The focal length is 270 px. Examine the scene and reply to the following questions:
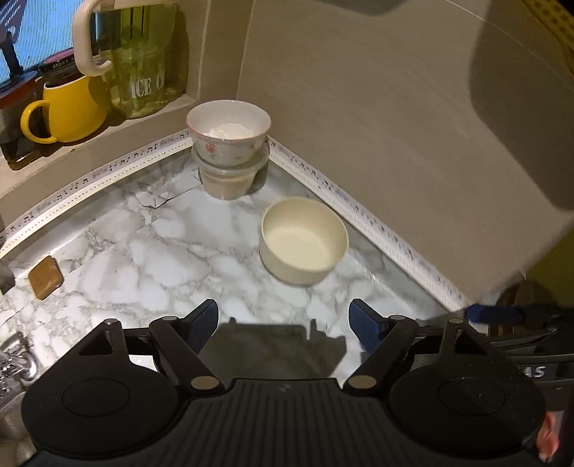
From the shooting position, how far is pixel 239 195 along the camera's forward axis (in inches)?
16.26

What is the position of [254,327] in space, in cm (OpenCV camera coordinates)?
(-3.5, 10.3, 30.0)

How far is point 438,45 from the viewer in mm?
177

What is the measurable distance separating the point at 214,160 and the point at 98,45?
227 millimetres

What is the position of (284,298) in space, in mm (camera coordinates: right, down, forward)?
(0, 75, 332)

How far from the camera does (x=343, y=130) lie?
0.316 metres

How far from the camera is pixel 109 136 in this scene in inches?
10.92

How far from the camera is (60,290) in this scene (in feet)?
0.837

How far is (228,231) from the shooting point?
0.374 m

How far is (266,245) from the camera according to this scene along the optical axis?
304 mm

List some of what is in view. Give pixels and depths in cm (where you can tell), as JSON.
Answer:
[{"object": "yellow mug", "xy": [74, 107], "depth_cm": 21.1}, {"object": "clear glass jar", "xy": [146, 71]}, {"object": "cream bowl", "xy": [302, 241], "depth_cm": 39.2}]

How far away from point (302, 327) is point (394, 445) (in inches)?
11.14

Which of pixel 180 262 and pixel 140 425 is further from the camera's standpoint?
pixel 180 262

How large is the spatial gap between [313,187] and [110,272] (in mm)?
306

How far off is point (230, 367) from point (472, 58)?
0.403 meters

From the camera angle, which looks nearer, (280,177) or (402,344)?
(402,344)

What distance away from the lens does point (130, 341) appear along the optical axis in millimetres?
82

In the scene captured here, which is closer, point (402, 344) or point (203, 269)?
point (402, 344)
